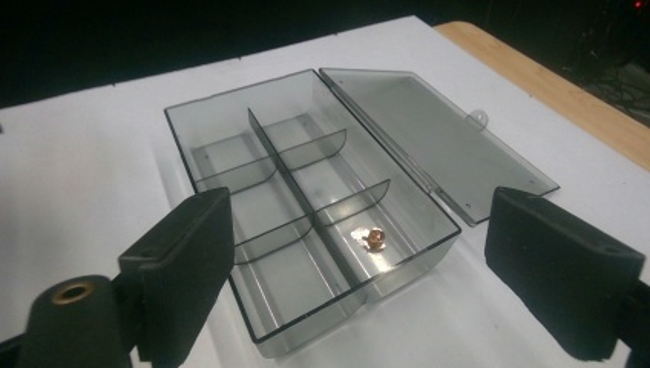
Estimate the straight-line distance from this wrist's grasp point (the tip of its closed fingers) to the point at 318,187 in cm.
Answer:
14.6

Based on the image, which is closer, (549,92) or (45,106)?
(45,106)

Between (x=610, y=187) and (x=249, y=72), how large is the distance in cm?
35.1

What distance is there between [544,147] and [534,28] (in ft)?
4.188

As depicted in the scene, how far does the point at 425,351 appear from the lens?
187mm

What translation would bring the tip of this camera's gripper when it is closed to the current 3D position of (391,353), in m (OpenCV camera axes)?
(0.029, 0.089, 0.074)

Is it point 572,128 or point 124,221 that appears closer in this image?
point 124,221

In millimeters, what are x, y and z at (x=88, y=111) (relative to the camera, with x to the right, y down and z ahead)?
(-219, -67, 306)

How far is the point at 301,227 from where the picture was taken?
0.219 m

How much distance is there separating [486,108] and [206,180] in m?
0.277

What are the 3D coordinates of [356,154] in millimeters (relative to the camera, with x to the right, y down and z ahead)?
(26, -24, 270)

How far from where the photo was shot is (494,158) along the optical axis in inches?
11.26

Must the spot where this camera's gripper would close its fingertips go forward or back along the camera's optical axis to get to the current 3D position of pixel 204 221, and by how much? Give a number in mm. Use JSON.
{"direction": "back", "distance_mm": 39}

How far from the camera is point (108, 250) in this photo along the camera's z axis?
21.9cm

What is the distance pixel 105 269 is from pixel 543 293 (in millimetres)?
236

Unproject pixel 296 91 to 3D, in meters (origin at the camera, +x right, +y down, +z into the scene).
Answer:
(-0.024, -0.081, 0.292)

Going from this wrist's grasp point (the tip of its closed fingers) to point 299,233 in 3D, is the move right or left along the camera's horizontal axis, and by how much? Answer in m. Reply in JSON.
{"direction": "left", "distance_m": 0.025}

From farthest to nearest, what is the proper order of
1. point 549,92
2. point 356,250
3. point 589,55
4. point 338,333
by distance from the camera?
point 589,55, point 549,92, point 356,250, point 338,333

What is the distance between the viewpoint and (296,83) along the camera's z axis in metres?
0.287

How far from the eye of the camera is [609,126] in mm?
347

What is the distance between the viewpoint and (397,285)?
0.200m

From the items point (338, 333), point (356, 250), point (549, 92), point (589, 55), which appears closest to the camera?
point (338, 333)

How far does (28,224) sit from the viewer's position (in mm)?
229

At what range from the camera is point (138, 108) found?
1.028ft

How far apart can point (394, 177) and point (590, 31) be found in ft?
4.923

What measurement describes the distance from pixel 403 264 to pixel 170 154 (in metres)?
0.210

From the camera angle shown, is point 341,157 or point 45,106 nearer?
point 341,157
